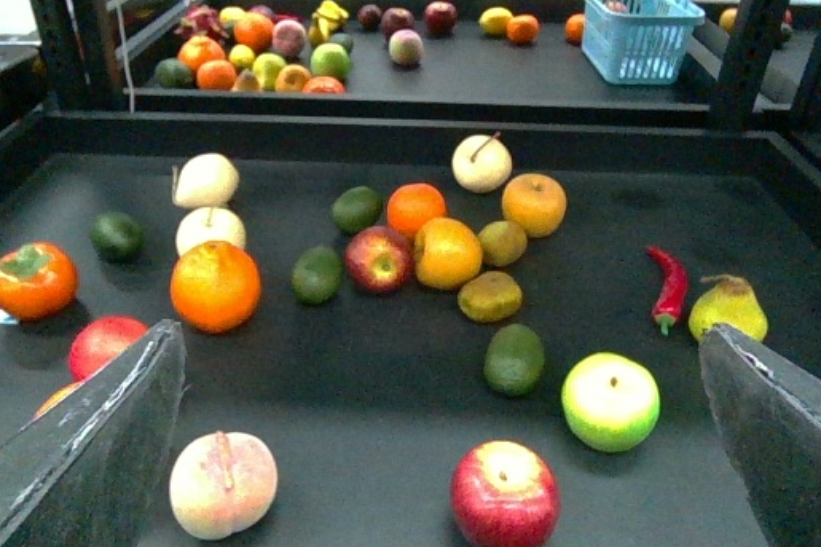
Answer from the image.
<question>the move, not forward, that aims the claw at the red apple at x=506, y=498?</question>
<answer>0.081 m right; 0.357 m down</answer>
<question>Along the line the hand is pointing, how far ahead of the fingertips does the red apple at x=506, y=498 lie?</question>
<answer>0.223 m</answer>
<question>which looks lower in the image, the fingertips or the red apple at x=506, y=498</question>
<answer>the red apple at x=506, y=498</answer>
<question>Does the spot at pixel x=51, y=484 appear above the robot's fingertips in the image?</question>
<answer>no</answer>
